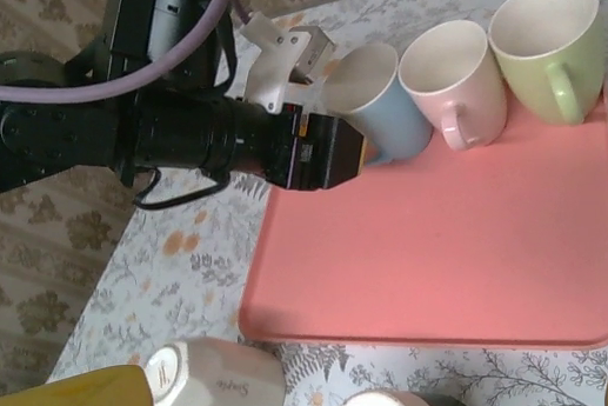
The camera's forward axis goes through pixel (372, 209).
(1) Report the vector from the camera to the blue mug as three numbers in centimeters, with axes x right, y down, z forward.
Solution: 0.9, -9.2, 41.0
